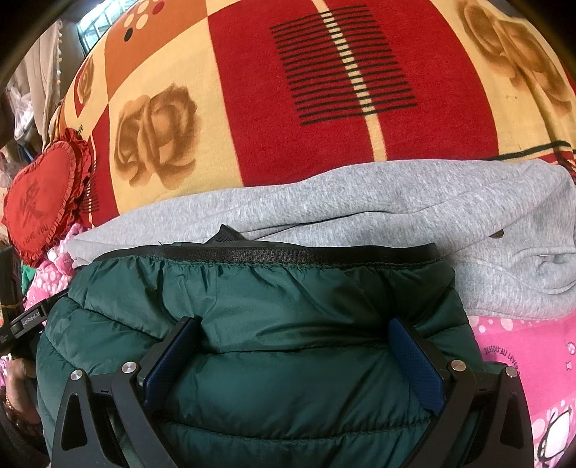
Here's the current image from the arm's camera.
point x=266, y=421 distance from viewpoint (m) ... 0.072
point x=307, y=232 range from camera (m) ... 0.161
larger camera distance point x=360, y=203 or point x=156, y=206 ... point x=156, y=206
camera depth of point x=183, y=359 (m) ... 0.098
